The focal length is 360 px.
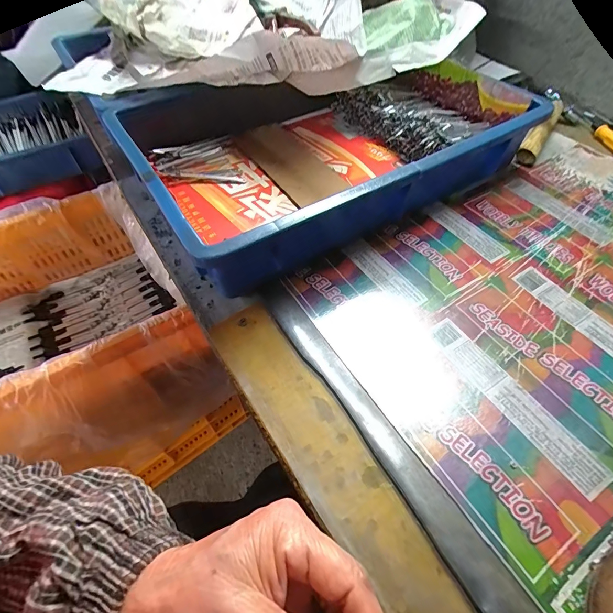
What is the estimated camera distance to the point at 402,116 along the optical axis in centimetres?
45.5

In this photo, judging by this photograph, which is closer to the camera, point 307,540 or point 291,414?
point 307,540

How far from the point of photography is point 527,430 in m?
0.263

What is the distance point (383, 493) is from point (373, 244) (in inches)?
9.55

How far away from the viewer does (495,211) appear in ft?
1.341

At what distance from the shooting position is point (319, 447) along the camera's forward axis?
0.258 metres

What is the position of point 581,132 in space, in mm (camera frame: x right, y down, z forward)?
(380, -240, 500)

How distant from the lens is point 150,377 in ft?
1.816

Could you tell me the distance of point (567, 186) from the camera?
433 mm

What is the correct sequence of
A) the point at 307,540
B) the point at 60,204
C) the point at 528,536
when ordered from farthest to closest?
the point at 60,204 → the point at 528,536 → the point at 307,540

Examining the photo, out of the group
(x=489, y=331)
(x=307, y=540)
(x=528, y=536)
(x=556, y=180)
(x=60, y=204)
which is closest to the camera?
(x=307, y=540)

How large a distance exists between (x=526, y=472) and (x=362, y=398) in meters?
0.118

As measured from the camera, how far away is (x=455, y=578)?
0.210 meters

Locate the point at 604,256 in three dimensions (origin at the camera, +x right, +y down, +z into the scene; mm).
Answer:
(300, -50, 364)

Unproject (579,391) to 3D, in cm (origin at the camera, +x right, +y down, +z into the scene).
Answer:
(21.2, 6.6, 28.1)

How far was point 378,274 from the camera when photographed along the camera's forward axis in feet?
1.166

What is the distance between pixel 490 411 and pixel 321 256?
7.85 inches

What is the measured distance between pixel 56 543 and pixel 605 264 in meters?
0.482

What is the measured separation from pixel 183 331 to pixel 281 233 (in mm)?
288

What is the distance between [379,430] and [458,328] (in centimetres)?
12.1

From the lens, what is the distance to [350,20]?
44.8cm

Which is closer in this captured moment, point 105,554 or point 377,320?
point 105,554

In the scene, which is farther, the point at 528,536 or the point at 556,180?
the point at 556,180
